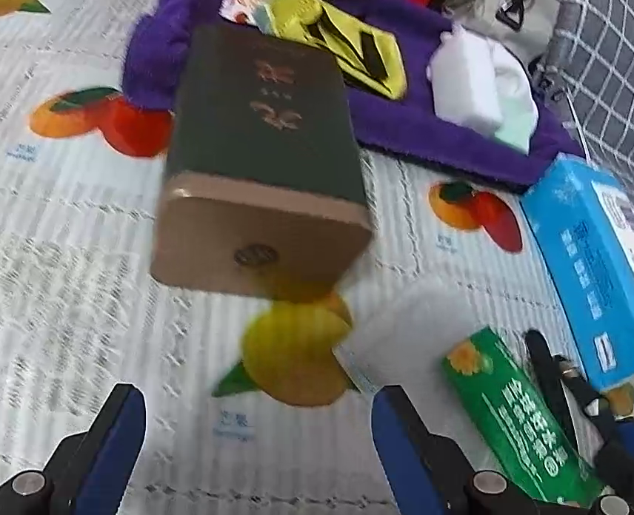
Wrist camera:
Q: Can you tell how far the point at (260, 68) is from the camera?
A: 19cm.
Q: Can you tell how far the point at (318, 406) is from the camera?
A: 19cm.
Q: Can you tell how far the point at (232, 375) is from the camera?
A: 18cm.
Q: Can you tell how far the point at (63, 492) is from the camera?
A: 6cm.
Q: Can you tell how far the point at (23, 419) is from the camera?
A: 13cm.
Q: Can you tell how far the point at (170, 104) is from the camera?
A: 24cm.
